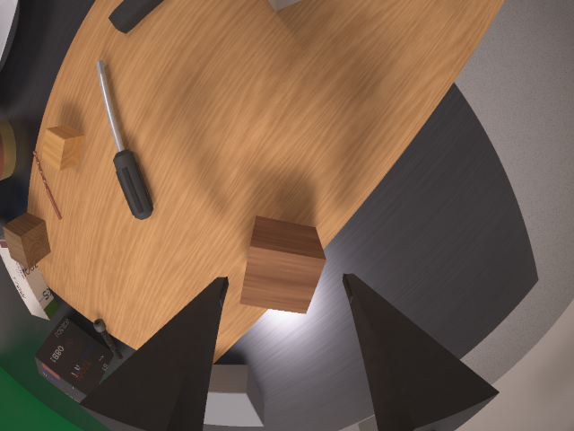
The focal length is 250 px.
[INFO] additional distance the bolt located at (101,329) beyond the point at (285,254): 2.3in
[INFO] far object the box located at (233,398) vs the point at (478,180): the box located at (233,398)
[INFO] sensor-to-cube located at (282,266) distance: 4.6in
[INFO] front-most of the screwdriver located at (126,160), the point at (175,200): the screwdriver located at (126,160)
[INFO] straight-line distance the bolt located at (101,329) to the cube located at (282,266): 8.0in
[INFO] the point at (260,355) or the point at (95,273) in front: the point at (95,273)
[INFO] sensor-to-point at (462,163) distance: 5.4in
